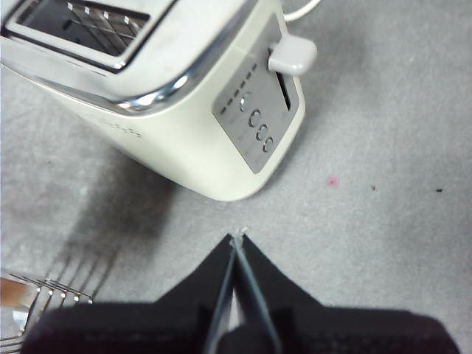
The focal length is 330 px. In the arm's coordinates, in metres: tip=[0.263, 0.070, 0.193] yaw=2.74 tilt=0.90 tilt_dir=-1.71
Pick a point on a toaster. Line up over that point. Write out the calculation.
Toaster: at (170, 88)
Spot straight below the gripper: (306, 301)
Gap right in the picture ≈ -0.044 m
Gap up in the picture ≈ 0.093 m
Picture right, in the arm's axes = (cos(yaw), sin(yaw)) = (cos(2.74), sin(2.74)) = (-0.920, 0.391)
Picture up, in the arm's axes = (-sin(yaw), cos(yaw)) = (-0.391, -0.920)
Move = gap right × picture right + gap up × picture up = -0.044 × (-0.920, 0.391) + 0.093 × (-0.391, -0.920) = (0.004, -0.103) m
Target = tip + move = (0.263, 0.070) + (0.004, -0.103) = (0.267, -0.033) m
Distance to move = √(0.004² + (-0.103)²) = 0.103 m
Lined up already (within 0.02 m)? 0.103 ≥ 0.02, so no
